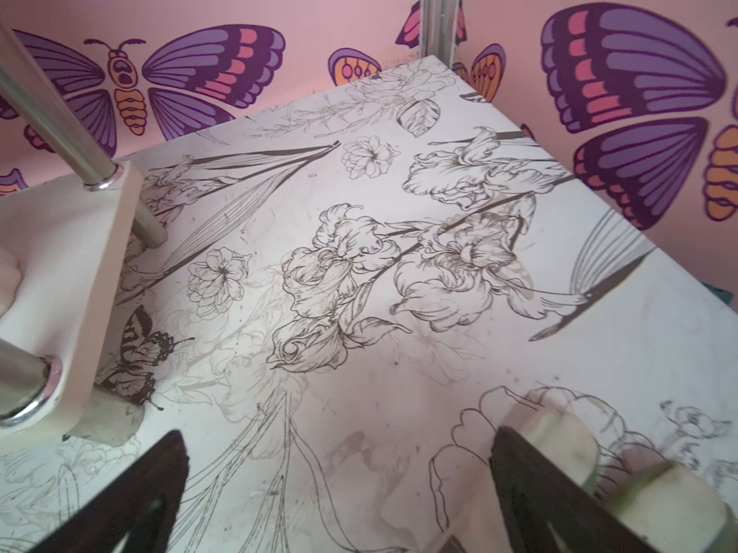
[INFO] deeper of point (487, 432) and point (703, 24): Point (703, 24)
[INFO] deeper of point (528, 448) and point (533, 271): Point (533, 271)
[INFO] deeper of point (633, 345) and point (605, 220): Point (605, 220)
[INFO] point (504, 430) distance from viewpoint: 0.10 m
